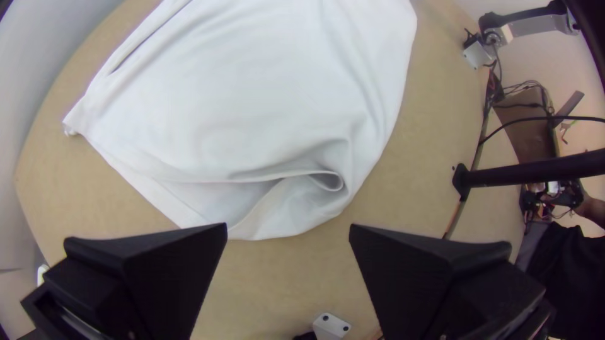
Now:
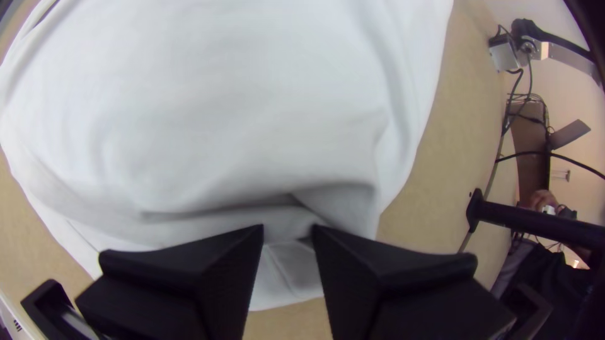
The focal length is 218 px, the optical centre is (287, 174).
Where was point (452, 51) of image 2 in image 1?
[420, 64]
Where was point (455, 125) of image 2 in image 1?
[427, 117]
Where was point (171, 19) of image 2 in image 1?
[235, 70]
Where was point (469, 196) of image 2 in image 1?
[452, 170]
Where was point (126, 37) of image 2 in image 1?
[208, 80]
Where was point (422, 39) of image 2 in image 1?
[392, 62]
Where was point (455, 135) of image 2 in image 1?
[428, 124]
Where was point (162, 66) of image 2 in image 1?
[235, 97]
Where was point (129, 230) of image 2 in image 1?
[217, 186]
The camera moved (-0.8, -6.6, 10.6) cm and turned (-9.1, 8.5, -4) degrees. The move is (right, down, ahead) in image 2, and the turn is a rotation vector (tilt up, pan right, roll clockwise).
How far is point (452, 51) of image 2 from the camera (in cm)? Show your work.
Match in image 1: (420, 64)
Lens distortion: too large to triangulate
Estimated depth ~ 18.5 cm
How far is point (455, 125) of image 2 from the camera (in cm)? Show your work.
Match in image 1: (427, 117)
Lens distortion: too large to triangulate
Estimated depth ~ 18.9 cm
